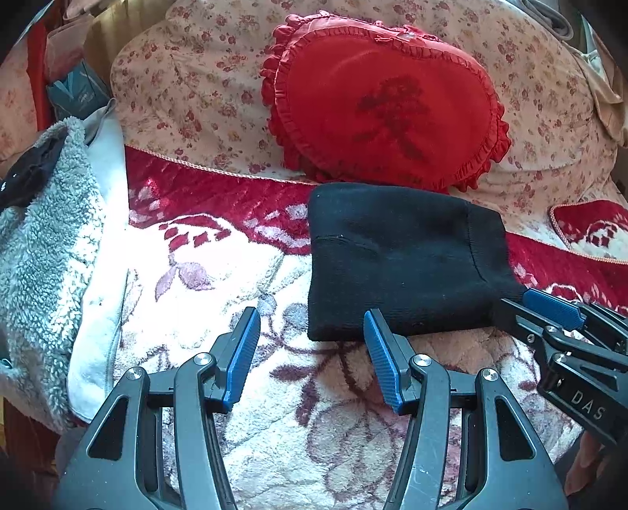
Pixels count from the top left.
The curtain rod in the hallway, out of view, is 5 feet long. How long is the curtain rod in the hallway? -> 5 feet
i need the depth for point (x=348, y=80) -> From the viewpoint of this photo, point (x=348, y=80) is 0.27 meters away.
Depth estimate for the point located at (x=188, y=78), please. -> From where the picture was taken, the point located at (x=188, y=78) is about 0.38 meters away.
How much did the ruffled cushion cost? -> Can't tell from the photo
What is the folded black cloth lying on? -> A white and red patterned blanket
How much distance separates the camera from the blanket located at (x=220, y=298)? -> The image puts the blanket located at (x=220, y=298) at a depth of 0.22 meters.
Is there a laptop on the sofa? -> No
